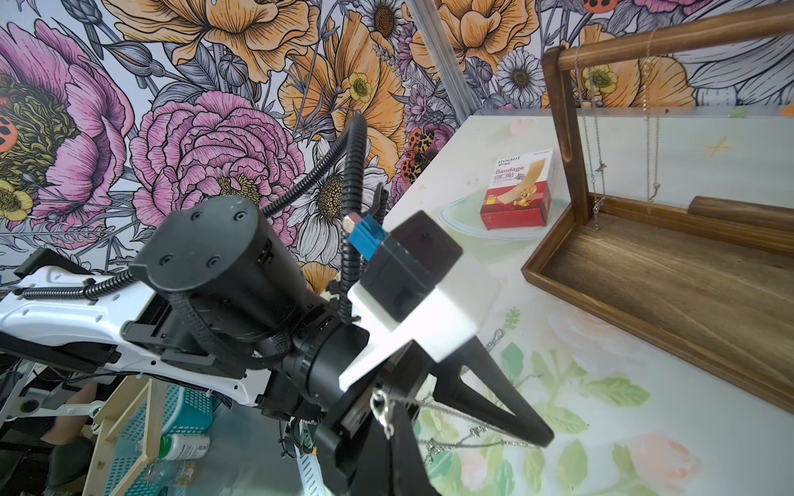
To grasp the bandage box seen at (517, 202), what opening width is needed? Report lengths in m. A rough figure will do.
About 0.11 metres
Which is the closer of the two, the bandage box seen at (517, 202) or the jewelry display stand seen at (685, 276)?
The jewelry display stand
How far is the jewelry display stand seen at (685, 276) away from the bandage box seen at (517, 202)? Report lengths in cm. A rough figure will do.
About 23 centimetres
